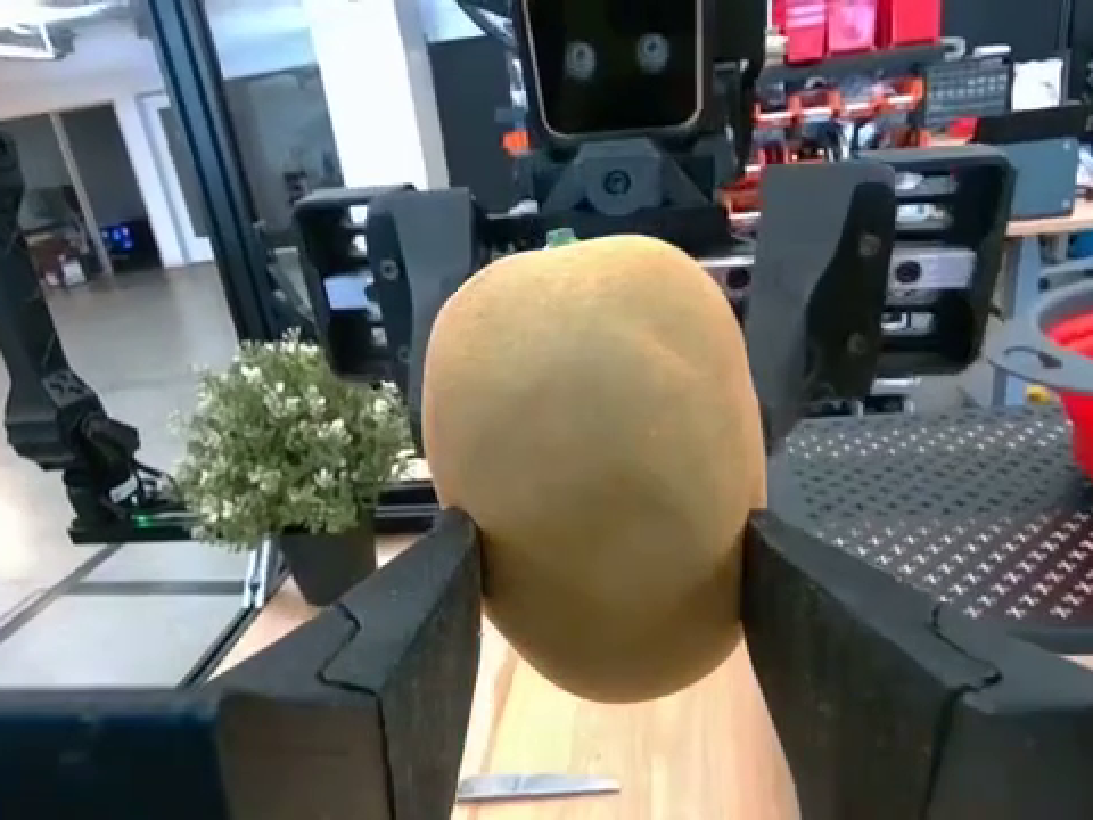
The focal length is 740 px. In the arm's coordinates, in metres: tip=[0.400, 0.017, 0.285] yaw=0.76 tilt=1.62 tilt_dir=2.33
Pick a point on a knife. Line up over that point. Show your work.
Knife: at (488, 786)
Spot straight below the gripper: (604, 538)
Offset right in the image ≈ -0.074 m
Offset up in the image ≈ 0.232 m (measured in the arm's xy plane; from this camera angle, the point appears below the landing spot)
Image right, in the arm's axes = (cos(yaw), sin(yaw)) = (cos(0.76), sin(0.76)) = (0.725, 0.689)
Image up, in the arm's axes = (-sin(yaw), cos(yaw)) = (-0.689, 0.725)
Move = offset right * image right + offset up * image up = -0.074 * (0.725, 0.689) + 0.232 * (-0.689, 0.725) = (-0.213, 0.117) m
Target = tip + move = (0.400, 0.017) + (-0.213, 0.117) = (0.187, 0.134) m
Length of the move = sqrt((-0.213)^2 + 0.117^2) = 0.243 m
Already lined up (within 0.02 m)? 0.243 >= 0.02, so no
